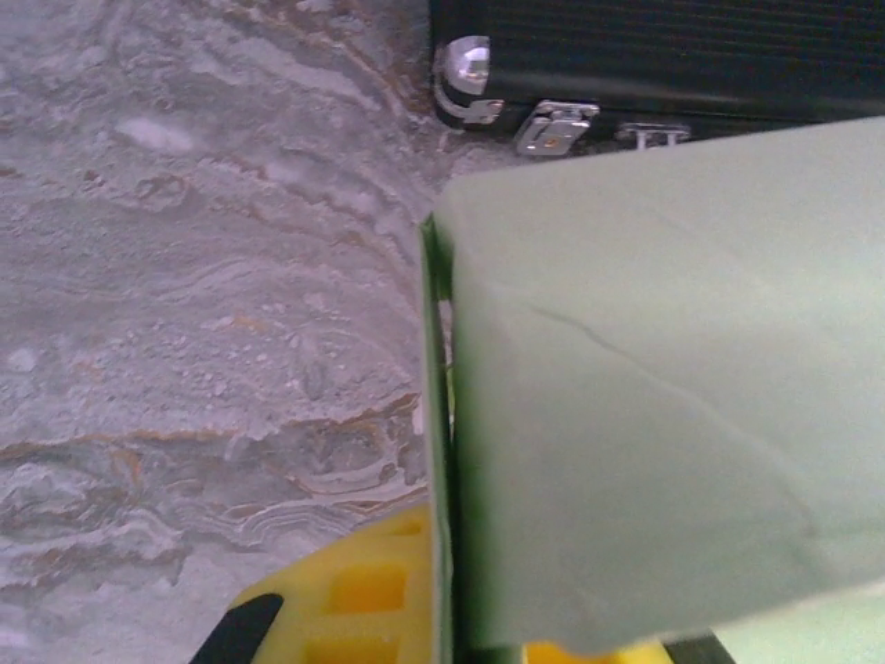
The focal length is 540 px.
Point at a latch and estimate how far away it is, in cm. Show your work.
Location: (555, 125)
Edge pixels: (522, 128), (588, 128)
Span in the image = 588 - 522 = 66 px
True span ~ 2.8 cm
Depth = focal length * true span / span in the image = 540 * 2.8 / 66 = 22.9 cm
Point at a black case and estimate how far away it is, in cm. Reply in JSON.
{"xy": [658, 69], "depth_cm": 21.5}
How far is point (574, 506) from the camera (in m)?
0.06
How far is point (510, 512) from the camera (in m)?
0.06
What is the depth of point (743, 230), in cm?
8.3
